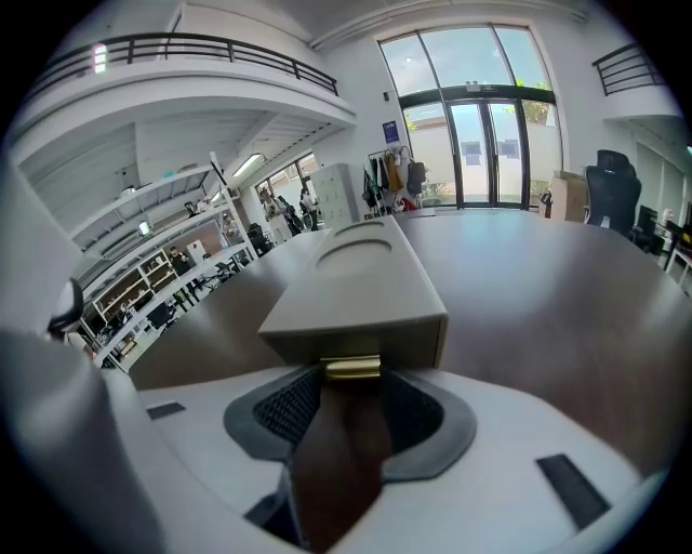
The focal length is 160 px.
### Can you tell if the surface at (x=277, y=134) is closer to the camera than the surface at (x=330, y=159)?
Yep.

### Give me the range from the camera to the surface at (x=487, y=175). In metres, please. Answer in a sentence.
The distance between the lens and the surface at (x=487, y=175) is 2.58 m.

### Tell me: the surface at (x=244, y=210) or the surface at (x=362, y=169), which is nearer the camera? Answer in a sentence.
The surface at (x=244, y=210) and the surface at (x=362, y=169) differ in depth, and the closer of them is the surface at (x=362, y=169).

### What's the depth to the surface at (x=409, y=197) in metres? Answer in a sentence.
The surface at (x=409, y=197) lies at roughly 3.29 m from the camera.

### At what distance from the camera does the surface at (x=320, y=163) appear in metres? Answer in a sentence.
From where the picture was taken, the surface at (x=320, y=163) is about 3.84 m away.

### How far are the surface at (x=362, y=169) and the surface at (x=487, y=175) from each other in metres? Answer in a sentence.
Taking depth into account, the surface at (x=362, y=169) and the surface at (x=487, y=175) are 2.90 m apart.

### If you measured straight from the surface at (x=320, y=163) to the surface at (x=330, y=159) with a ruler, what would you get in metres? Answer in a sentence.
The vector from the surface at (x=320, y=163) to the surface at (x=330, y=159) has a length of 0.33 m.

